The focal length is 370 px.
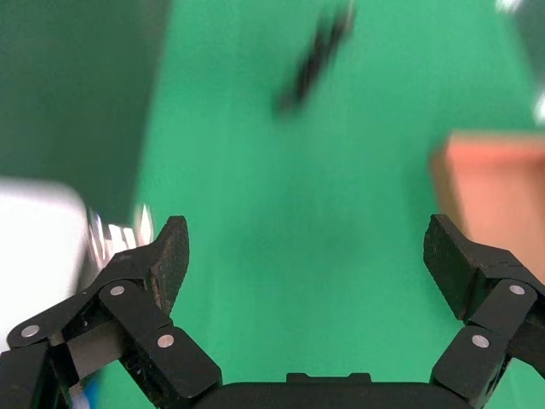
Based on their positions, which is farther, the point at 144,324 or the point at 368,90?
the point at 368,90

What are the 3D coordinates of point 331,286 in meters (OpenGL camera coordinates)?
(0.059, -0.082, -0.369)

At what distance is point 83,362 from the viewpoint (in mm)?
94

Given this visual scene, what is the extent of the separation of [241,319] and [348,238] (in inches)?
5.37

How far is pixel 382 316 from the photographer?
36.4 cm

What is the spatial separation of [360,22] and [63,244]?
447mm

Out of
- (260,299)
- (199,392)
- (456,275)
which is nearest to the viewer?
(199,392)

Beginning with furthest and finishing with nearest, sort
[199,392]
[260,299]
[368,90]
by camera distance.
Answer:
[368,90] > [260,299] > [199,392]

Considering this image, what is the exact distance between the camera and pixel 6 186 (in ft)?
1.23

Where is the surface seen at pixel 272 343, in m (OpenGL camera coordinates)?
(0.000, -0.130, -0.346)

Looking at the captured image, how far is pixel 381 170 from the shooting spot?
0.42 meters

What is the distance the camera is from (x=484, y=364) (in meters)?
0.07

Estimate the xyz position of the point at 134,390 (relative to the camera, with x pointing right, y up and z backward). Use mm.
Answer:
(-120, -161, -322)

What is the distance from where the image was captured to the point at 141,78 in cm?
43.2

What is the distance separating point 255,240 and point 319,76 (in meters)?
0.22

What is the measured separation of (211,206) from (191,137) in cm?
8.5

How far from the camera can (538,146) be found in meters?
0.43

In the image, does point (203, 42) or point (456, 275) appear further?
point (203, 42)

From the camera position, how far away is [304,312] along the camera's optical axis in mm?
358

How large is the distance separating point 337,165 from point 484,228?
0.18 metres

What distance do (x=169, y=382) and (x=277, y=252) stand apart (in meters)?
0.31

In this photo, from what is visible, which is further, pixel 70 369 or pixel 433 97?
pixel 433 97

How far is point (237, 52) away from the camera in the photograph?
461 mm
